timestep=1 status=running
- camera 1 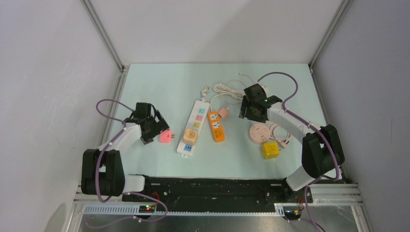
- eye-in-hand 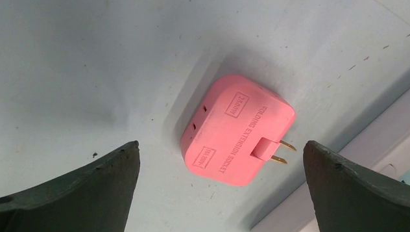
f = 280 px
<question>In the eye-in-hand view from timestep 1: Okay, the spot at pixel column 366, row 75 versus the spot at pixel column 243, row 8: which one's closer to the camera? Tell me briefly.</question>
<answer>the spot at pixel column 243, row 8</answer>
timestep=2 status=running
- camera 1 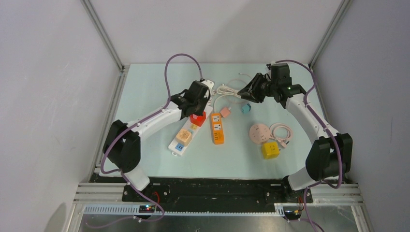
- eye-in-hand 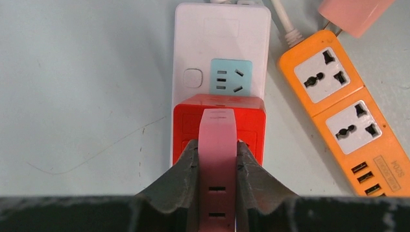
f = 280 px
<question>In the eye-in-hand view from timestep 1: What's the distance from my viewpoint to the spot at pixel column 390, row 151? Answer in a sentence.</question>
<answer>Its depth is about 182 mm.</answer>
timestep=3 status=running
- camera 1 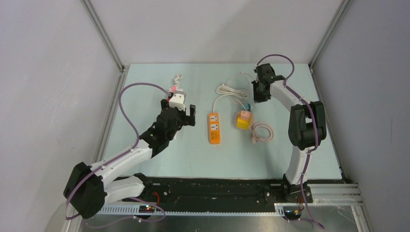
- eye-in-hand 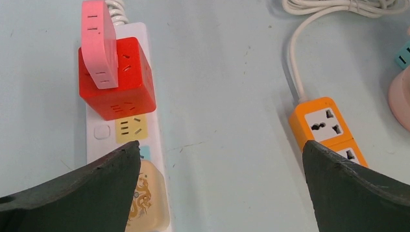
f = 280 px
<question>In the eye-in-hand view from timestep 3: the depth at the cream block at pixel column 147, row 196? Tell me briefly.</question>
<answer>Roughly 223 mm from the viewpoint.</answer>
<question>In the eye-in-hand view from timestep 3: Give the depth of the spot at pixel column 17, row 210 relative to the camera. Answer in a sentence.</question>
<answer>That's 67 mm.</answer>
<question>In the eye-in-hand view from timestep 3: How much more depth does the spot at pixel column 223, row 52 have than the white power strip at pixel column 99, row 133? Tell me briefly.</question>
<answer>by 69 mm</answer>
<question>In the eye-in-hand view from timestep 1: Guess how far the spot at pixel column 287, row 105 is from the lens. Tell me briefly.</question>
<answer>Looks like 164 mm.</answer>
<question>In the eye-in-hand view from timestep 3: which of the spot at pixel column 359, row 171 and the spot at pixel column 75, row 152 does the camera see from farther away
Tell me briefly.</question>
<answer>Probably the spot at pixel column 75, row 152.</answer>
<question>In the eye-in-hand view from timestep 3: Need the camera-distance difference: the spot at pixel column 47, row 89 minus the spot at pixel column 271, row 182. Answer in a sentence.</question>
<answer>It's 62 mm deeper.</answer>
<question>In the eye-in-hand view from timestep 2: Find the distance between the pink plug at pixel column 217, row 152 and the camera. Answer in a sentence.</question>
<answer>The depth is 117 mm.</answer>
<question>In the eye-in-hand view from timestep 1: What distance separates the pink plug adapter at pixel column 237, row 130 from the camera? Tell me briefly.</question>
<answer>163 mm from the camera.</answer>
